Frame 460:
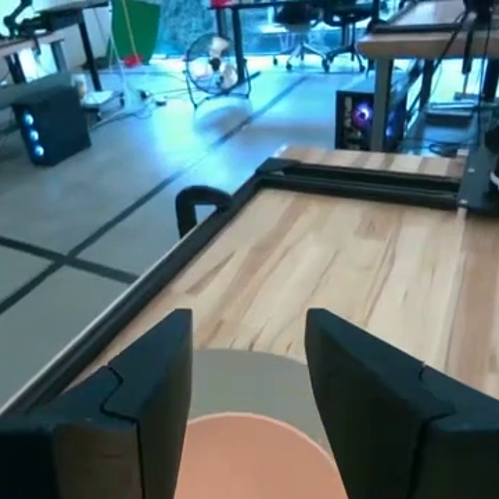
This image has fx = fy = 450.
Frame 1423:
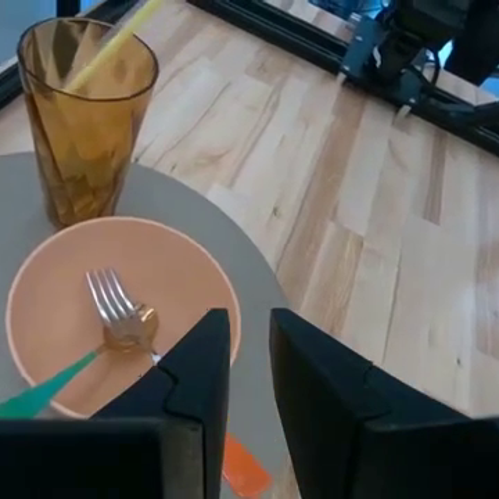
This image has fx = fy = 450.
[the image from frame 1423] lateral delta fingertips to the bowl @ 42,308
Left: 0.125 meters

